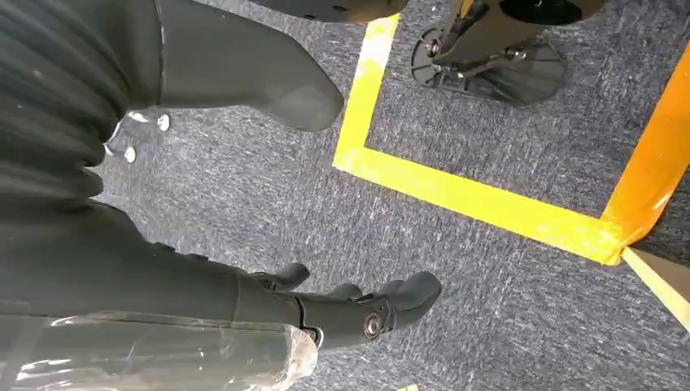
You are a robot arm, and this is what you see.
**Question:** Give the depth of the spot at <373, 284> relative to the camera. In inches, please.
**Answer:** 31.0 inches

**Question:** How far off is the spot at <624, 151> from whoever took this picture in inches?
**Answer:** 22.0 inches

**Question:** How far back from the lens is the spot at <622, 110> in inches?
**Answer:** 21.9 inches

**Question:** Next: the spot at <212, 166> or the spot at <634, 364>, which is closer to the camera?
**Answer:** The spot at <634, 364>

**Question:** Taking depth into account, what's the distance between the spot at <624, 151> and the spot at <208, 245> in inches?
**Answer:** 39.1 inches

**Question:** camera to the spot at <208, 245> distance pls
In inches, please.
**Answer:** 40.5 inches

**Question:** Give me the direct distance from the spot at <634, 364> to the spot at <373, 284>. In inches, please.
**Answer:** 18.5 inches

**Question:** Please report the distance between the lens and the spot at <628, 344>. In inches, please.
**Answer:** 22.6 inches

